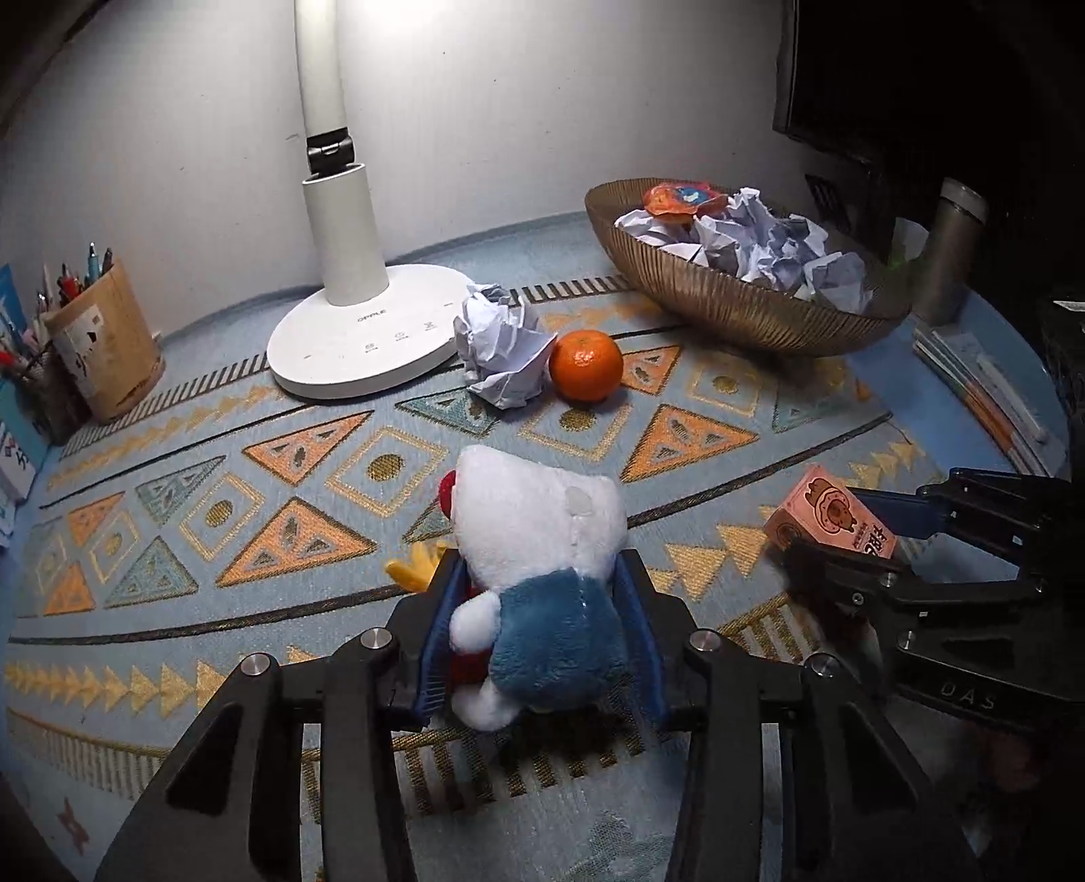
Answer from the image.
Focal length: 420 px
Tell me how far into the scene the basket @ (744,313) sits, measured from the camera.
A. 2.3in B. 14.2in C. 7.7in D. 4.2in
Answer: C
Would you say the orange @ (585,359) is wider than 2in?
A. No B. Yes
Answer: A
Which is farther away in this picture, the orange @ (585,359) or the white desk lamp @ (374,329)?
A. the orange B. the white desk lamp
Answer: B
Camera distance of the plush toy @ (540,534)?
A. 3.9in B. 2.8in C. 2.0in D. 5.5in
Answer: A
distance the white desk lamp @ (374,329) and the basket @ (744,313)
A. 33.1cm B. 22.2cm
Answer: B
